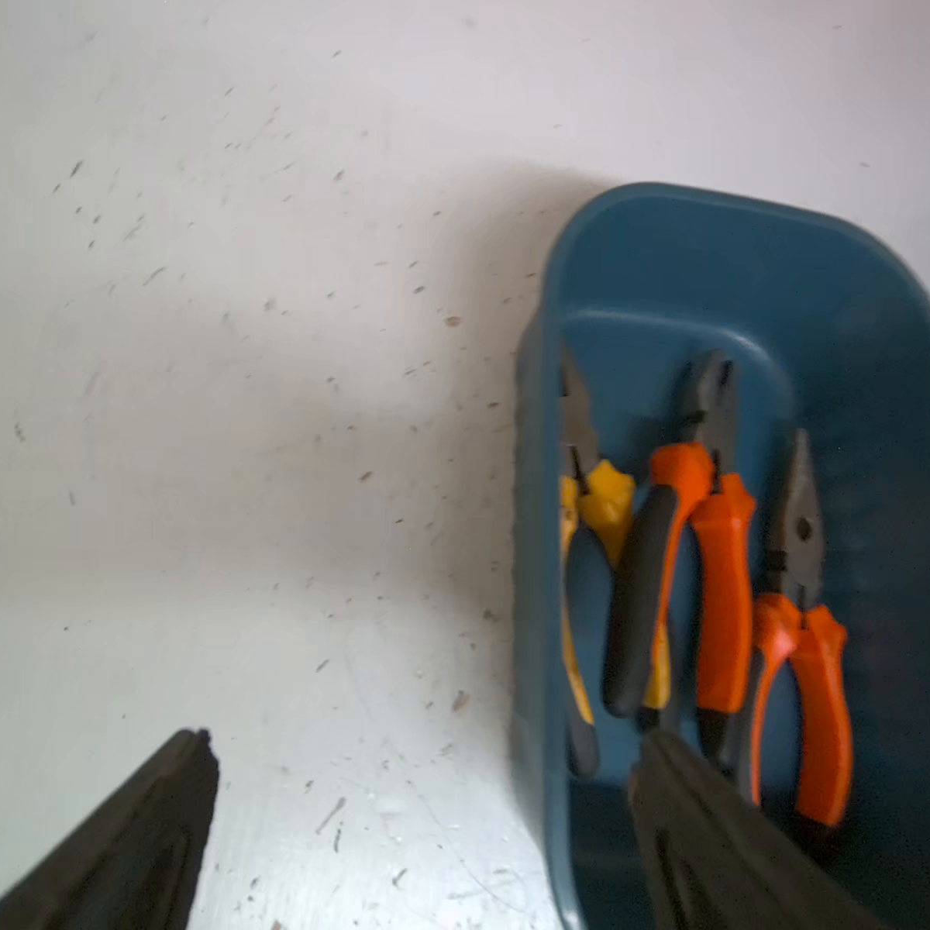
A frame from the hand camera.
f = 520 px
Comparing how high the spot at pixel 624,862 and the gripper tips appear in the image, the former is lower.
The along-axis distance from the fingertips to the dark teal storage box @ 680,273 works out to 17 centimetres.
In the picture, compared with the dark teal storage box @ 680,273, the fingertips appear lower.
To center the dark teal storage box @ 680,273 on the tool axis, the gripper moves 11 centimetres right and 5 centimetres up.
